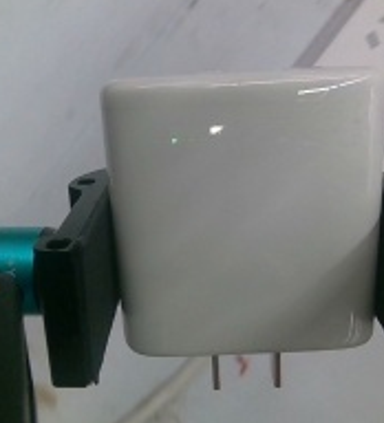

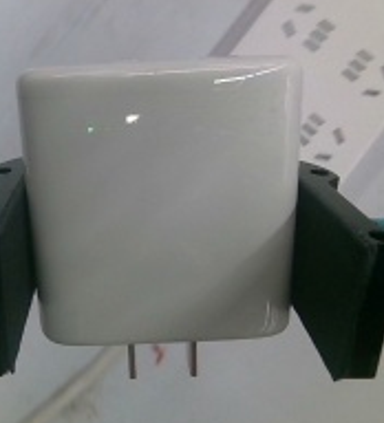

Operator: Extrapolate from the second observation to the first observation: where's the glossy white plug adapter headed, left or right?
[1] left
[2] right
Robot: [2] right
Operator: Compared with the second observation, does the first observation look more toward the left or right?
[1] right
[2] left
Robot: [2] left
